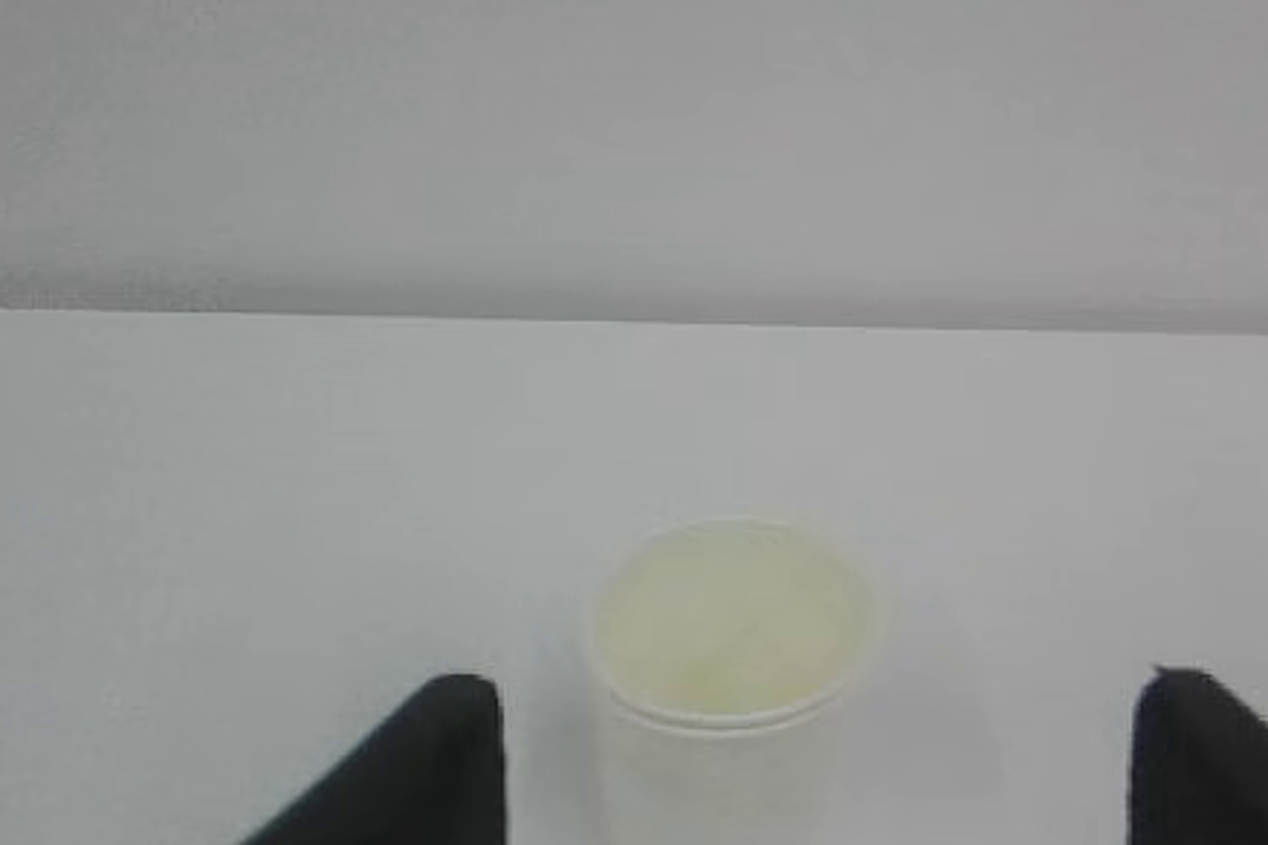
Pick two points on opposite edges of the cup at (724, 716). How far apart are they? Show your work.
Physical size ≈ 5.8 cm
Endpoints: (594, 678), (832, 749)
Apparent size = √((832 − 594)² + (749 − 678)²) = 248 px
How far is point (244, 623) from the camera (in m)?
0.429
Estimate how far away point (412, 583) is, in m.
0.451
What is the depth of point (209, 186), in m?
0.549
